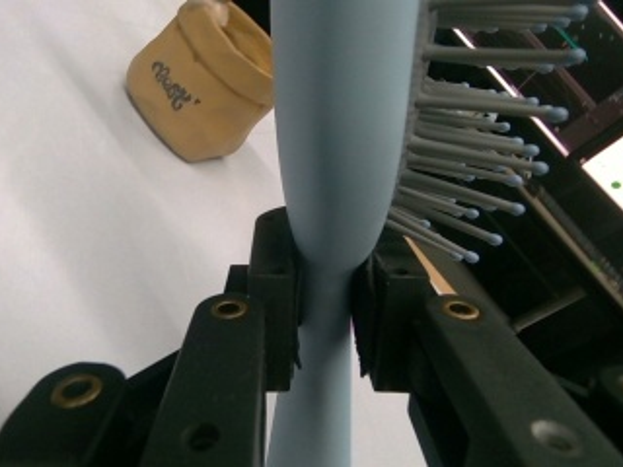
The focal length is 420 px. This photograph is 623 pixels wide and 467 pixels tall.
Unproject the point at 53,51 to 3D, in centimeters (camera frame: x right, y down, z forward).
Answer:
(-15.0, -10.6, 23.6)

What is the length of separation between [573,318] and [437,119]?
71.09 inches

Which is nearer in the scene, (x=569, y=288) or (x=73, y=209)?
(x=73, y=209)

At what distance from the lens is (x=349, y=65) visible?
6.1 centimetres

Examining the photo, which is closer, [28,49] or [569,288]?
[28,49]

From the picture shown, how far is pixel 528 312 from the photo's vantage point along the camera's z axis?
5.394 feet

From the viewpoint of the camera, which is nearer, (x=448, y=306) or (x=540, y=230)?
(x=448, y=306)

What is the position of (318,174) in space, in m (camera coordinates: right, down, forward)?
(0.001, -0.010, 0.072)

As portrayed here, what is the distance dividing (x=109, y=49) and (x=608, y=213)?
1649 millimetres

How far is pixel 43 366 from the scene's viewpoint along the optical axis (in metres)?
0.13

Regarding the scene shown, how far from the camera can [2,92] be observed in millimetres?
192

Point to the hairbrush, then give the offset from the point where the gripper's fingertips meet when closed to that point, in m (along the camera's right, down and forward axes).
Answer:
(343, 125), offset (0.003, -0.023, -0.046)

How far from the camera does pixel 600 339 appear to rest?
65.37 inches

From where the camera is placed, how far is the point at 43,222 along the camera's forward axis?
166 millimetres

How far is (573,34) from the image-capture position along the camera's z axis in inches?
57.42

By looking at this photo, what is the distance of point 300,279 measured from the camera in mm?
88

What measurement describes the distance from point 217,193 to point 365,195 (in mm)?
202

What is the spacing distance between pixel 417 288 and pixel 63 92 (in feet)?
0.75
